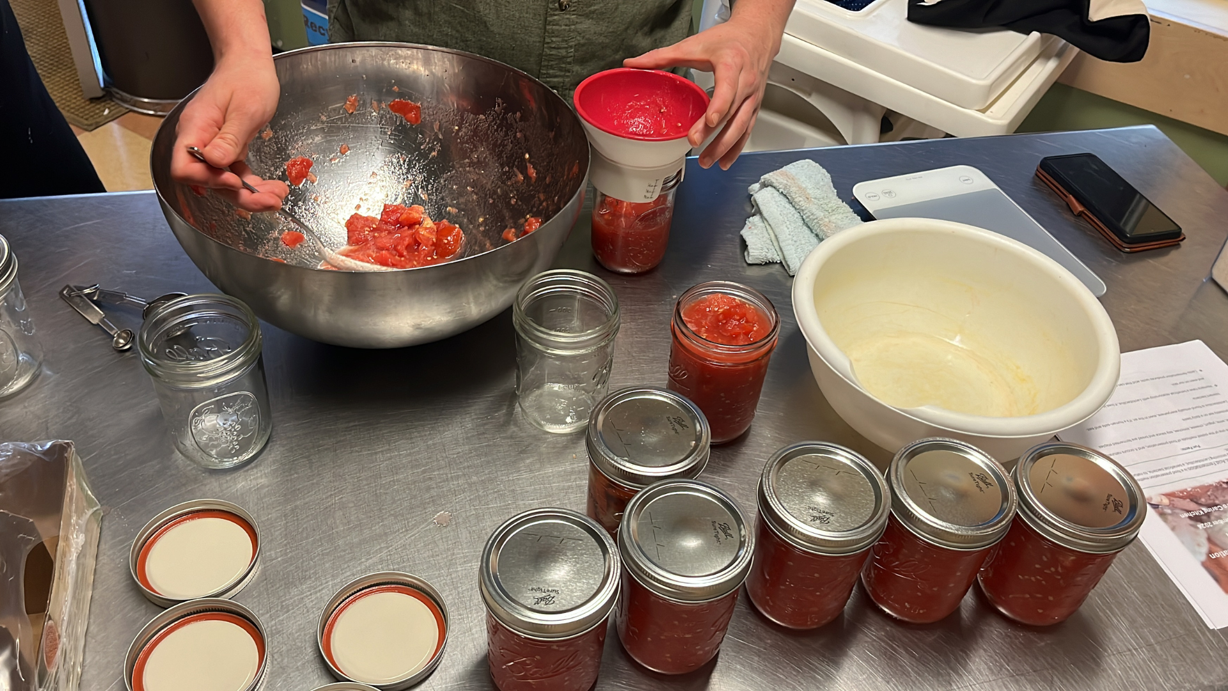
Tip to tip, the white plastic bowl located at [953, 337] measures about 23.4 cm.
The real width of the silver metal jar lid located at [549, 573] is roughly 6.9 cm.
The estimate for the length of the empty glass mason jar located at [209, 377] is 10.7 cm.
To fit around the empty glass mason jar located at [209, 377], the fingers should spread 6.8 cm.
The span of the glass jar with measurement markings located at [679, 573] along its longest direction is 9.8 cm.
For the glass jar with measurement markings located at [679, 573], the width is 6.1 cm.
From the image, the width of the stainless steel mixing bowl located at [393, 169] is estimated at 31.7 cm.
